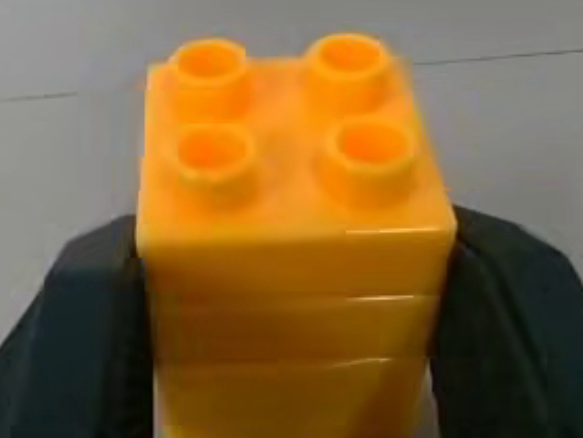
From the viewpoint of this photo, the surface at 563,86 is 158 millimetres away.
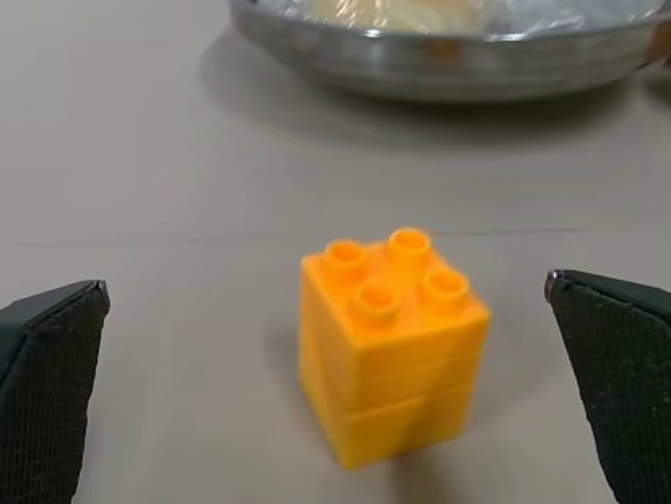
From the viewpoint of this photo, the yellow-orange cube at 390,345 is 124 millimetres away.
